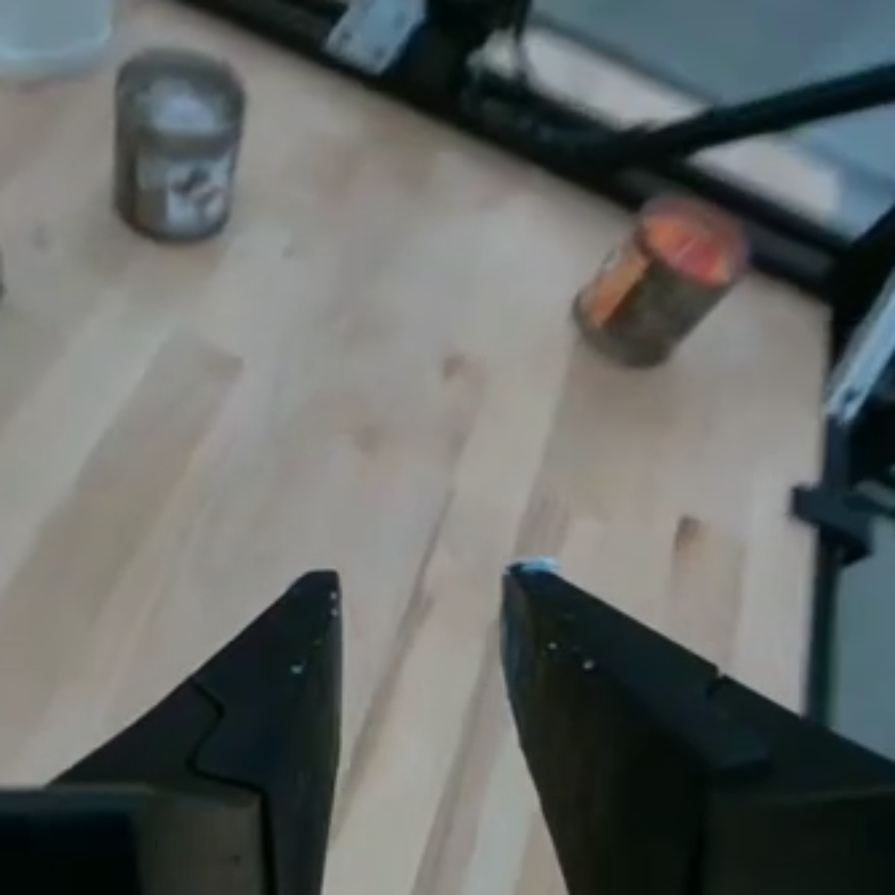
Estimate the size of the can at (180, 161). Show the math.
Actual size ~ 10.8 cm
Endpoints: (180, 52), (180, 239)
Apparent size = 239 - 52 = 187 px
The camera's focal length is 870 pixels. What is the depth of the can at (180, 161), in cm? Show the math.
Distance from the camera = focal length * actual size / apparent size = 870 * 10.8 / 187 = 50.2 cm
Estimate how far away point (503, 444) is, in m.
0.53
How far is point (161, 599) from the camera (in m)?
0.43
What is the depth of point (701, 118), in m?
0.61
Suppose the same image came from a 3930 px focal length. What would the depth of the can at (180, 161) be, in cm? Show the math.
Distance from the camera = focal length * actual size / apparent size = 3930 * 10.8 / 187 = 227.0 cm
